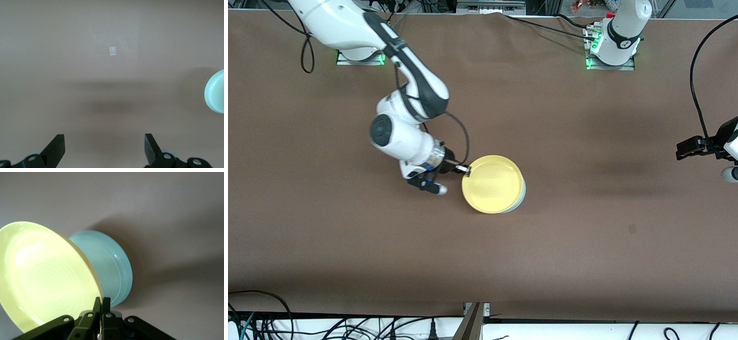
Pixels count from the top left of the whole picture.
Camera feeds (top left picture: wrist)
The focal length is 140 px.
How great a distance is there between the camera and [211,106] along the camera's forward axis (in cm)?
51.4

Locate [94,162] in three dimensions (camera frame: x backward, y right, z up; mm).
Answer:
(-583, -83, -335)

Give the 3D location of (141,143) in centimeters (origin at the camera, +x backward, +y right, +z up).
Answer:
(-56.1, 11.8, -24.1)

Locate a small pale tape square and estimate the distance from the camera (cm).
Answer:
[113, 51], 49.3 cm

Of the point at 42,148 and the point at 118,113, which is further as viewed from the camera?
the point at 42,148

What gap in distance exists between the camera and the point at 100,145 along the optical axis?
566 millimetres

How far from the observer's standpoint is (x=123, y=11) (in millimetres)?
467

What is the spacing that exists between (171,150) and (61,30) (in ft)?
2.104

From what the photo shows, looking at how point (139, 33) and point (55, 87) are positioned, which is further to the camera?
point (55, 87)

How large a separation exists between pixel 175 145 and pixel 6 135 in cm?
70.8

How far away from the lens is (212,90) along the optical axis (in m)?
0.498

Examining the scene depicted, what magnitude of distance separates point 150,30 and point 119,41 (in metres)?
0.116

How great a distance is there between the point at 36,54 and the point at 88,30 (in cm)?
21.4

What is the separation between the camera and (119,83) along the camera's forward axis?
20.28 inches

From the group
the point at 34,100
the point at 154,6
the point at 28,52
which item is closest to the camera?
the point at 154,6

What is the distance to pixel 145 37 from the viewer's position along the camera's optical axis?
1.582 ft

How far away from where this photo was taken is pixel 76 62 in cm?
50.3

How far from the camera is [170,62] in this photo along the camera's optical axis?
0.497 metres
